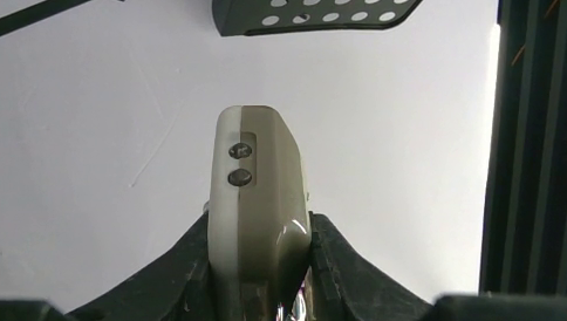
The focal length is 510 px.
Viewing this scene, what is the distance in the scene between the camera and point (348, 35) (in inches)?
29.22

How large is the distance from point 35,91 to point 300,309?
1.928 ft

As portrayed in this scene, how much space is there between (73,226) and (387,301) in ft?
2.156

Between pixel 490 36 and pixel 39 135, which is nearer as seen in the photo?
pixel 39 135

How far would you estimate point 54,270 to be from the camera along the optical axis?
66.8 centimetres

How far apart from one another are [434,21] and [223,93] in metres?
0.352

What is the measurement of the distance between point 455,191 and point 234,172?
2.790 feet

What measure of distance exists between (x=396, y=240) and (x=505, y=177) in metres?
2.133

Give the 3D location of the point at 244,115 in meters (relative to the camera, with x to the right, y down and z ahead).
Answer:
(-0.010, -0.011, 0.124)

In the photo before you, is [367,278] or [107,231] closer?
[367,278]

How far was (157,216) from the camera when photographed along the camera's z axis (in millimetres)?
705

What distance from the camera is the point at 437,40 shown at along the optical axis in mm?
800

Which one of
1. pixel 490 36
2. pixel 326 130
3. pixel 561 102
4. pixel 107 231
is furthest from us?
pixel 561 102

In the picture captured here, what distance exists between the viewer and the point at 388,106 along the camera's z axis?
80.0 centimetres

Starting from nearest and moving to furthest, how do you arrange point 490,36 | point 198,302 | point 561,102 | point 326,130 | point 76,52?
point 198,302
point 76,52
point 326,130
point 490,36
point 561,102

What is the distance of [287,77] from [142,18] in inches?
8.48

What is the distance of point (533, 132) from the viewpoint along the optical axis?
8.357 feet

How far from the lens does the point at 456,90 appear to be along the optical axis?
2.757 ft

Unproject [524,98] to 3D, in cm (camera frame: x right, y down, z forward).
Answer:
(119.7, -30.7, 254.1)

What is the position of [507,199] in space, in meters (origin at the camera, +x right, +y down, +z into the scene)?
(1.212, 0.212, 2.765)

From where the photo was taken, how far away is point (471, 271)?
0.965m

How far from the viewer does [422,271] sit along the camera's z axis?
3.013 feet

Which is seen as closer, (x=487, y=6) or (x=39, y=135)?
(x=39, y=135)
